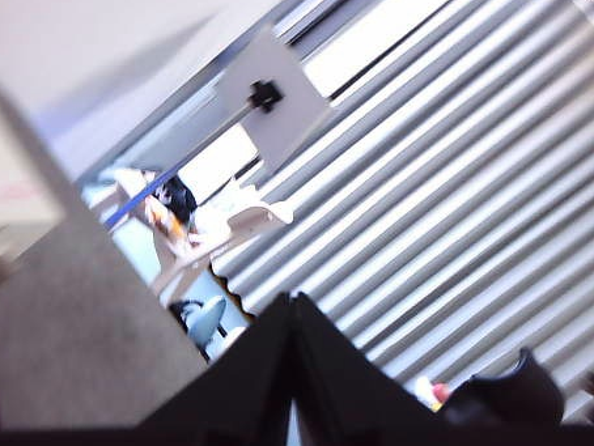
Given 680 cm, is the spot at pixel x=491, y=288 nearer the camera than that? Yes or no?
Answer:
yes
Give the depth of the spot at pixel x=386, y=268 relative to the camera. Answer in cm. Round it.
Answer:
~304 cm
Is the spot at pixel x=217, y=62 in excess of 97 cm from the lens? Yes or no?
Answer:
yes
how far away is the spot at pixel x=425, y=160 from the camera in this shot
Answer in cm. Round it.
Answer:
~299 cm
